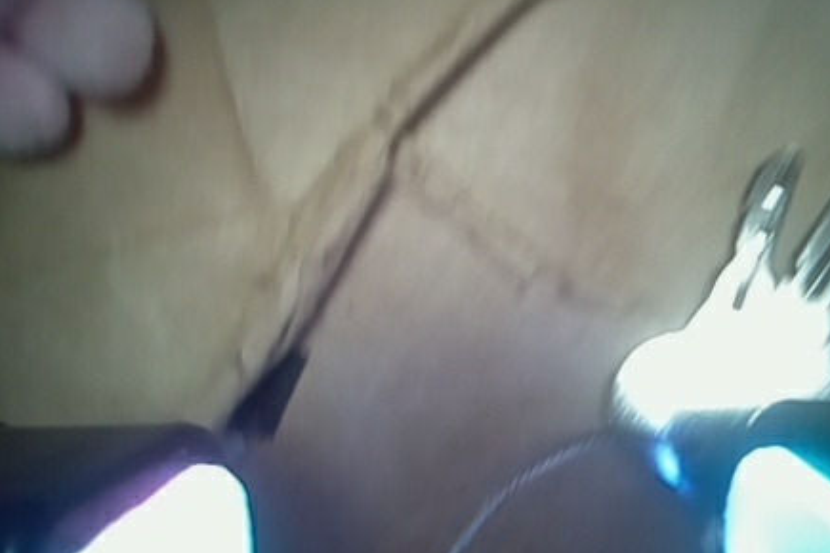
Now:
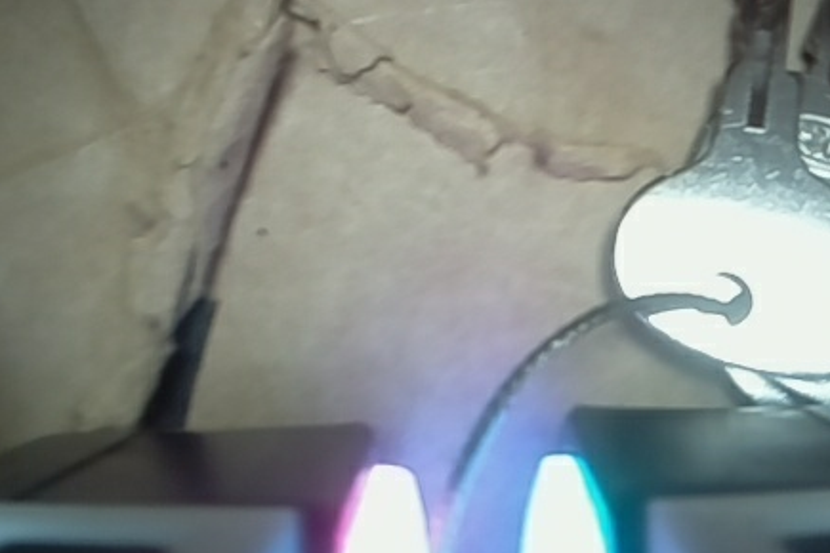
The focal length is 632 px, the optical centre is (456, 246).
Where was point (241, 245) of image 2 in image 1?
[331, 318]
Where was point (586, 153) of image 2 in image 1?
[596, 294]
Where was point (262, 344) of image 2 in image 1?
[334, 392]
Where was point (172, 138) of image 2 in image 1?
[295, 231]
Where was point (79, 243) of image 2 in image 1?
[215, 295]
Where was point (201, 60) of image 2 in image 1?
[325, 176]
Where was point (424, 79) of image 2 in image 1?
[485, 218]
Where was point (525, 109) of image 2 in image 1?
[556, 253]
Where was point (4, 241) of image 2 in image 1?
[161, 284]
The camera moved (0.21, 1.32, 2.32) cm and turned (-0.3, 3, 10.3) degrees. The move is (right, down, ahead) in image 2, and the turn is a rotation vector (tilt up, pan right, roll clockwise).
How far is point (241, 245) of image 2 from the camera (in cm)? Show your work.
In image 1: (331, 318)
Lens distortion: small
Without the rotation = (331, 318) rotated by (0.3, -3, -10.3) degrees = (311, 340)
Disparity in y = 340 − 245 = 95 px
Pixels from centre = 340 − 246 = 94 px
Depth = (focal length × move down − pixels from centre × move ahead) ÷ disparity = (632 × 1.32 − 94 × 2.32) ÷ 95 = (834.24 − 218.08) ÷ 95 = 616.16 ÷ 95 = 6.5 cm
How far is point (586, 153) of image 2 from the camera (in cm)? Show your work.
In image 1: (596, 294)
Lens distortion: small
Without the rotation = (596, 294) rotated by (0.3, -3, -10.3) degrees = (568, 268)
Disparity in y = 268 − 153 = 115 px
Pixels from centre = 268 − 246 = 22 px
Depth = (focal length × move down − pixels from centre × move ahead) ÷ disparity = (632 × 1.32 − 22 × 2.32) ÷ 115 = (834.24 − 51.04) ÷ 115 = 783.2 ÷ 115 = 6.8 cm
